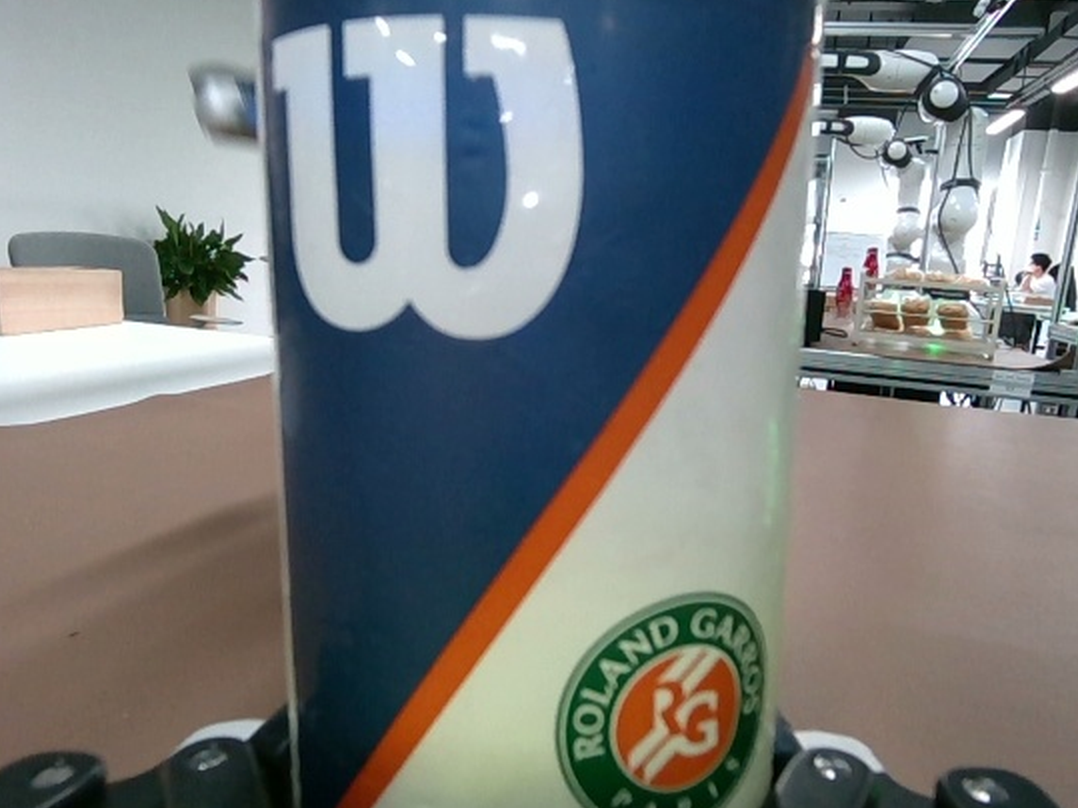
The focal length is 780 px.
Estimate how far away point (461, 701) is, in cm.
8.0
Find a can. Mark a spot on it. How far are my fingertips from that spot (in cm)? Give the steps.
Where the fingertips would meet: at (543, 703), depth ≈ 16.4 cm
Can: at (539, 163), depth ≈ 7.1 cm
Forward = object depth - fingertip depth = 7.1 - 16.4 = -9.3 cm
Right of the fingertips ≈ 0.5 cm
Down from the fingertips ≈ -8.5 cm
Distance = √(forward² + right² + down²) = √((-9.3)² + 0.5² + (-8.5)²) = 12.6 cm
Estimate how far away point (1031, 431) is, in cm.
93.8
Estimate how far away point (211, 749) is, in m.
0.115
